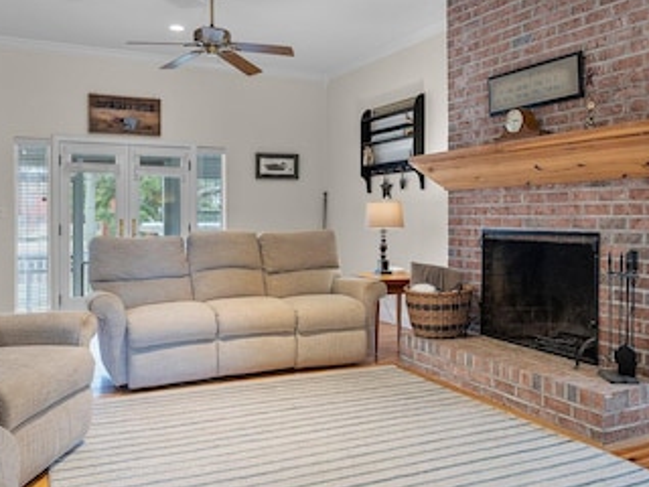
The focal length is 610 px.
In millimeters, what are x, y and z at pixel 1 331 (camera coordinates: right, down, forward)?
(-1504, 407, 2872)

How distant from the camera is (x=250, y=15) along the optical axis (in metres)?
5.16

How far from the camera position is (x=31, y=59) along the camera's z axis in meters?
5.96

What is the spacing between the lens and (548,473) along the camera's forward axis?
259 centimetres

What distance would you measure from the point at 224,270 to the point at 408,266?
2.03 m

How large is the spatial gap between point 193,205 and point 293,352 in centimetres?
301

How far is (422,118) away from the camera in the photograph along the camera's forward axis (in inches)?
218

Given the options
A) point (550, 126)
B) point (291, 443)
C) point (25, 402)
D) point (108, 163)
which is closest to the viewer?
point (25, 402)

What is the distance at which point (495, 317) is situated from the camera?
13.9 feet

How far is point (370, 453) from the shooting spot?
9.24 ft

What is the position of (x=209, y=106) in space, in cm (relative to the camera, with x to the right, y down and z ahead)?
(-126, -151, 674)

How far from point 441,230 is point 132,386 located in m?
2.83

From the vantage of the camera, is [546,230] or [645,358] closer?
[645,358]

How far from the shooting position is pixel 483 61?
4293mm

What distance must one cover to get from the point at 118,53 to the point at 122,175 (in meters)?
1.24

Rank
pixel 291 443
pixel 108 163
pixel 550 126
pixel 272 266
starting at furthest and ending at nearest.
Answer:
pixel 108 163 → pixel 272 266 → pixel 550 126 → pixel 291 443

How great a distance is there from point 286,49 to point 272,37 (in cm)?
145

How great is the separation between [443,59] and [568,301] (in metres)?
2.54

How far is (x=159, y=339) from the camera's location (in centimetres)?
382

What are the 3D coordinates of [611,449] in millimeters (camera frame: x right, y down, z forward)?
(1343, 961, 2895)

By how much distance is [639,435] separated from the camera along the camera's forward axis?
10.0 feet

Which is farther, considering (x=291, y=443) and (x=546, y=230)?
(x=546, y=230)

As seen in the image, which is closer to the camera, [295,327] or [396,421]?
[396,421]
